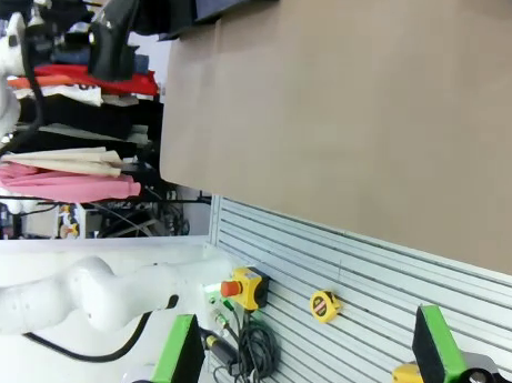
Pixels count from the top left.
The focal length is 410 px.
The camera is 40.3 centimetres above the work surface.
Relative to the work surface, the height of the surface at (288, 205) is 0.0 centimetres.
